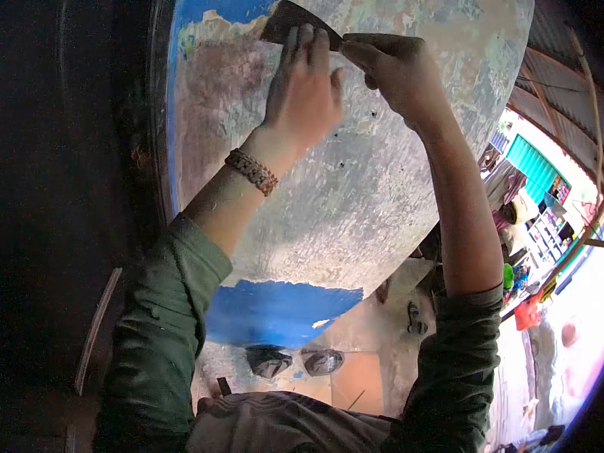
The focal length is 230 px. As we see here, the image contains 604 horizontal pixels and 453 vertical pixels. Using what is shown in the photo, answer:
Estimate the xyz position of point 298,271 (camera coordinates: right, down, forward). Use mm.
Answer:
(-8, 121, 624)

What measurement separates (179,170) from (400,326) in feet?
6.081

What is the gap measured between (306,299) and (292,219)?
1.199ft

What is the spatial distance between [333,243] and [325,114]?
1.231 feet

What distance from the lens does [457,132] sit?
0.149 m

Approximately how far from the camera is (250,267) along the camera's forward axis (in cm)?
60.4

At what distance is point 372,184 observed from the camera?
1.410 feet

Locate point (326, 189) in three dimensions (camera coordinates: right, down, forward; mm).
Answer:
(48, -70, 435)

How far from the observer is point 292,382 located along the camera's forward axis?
45.18 inches

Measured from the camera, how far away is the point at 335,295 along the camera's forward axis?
0.734 metres

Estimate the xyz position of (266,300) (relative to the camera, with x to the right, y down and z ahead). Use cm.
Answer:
(-11.5, 25.3, 75.9)

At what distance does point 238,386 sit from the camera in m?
1.028

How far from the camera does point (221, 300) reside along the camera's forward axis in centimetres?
76.6

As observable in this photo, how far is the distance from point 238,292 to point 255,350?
2.401ft

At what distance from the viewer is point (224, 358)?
1.140 meters

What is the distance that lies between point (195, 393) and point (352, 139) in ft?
4.558

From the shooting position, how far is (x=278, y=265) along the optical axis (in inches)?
23.87
